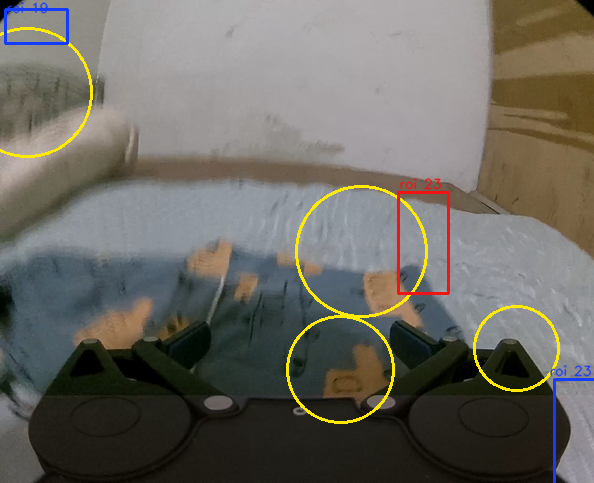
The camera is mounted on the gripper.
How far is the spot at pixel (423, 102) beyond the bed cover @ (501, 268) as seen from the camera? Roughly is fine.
approximately 0.80 m
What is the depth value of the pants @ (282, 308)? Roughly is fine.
approximately 0.20 m
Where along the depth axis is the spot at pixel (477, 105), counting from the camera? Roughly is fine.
approximately 1.04 m
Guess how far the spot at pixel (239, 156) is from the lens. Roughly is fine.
approximately 1.32 m
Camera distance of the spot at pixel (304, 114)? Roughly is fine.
approximately 1.23 m
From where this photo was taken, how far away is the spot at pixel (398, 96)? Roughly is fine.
approximately 1.12 m
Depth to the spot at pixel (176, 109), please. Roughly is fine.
approximately 1.27 m
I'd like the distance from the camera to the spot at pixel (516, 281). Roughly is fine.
approximately 0.27 m
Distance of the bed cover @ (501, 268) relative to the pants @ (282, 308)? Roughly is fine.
approximately 0.30 m
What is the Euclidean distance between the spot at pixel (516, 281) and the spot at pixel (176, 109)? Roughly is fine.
approximately 1.63 m
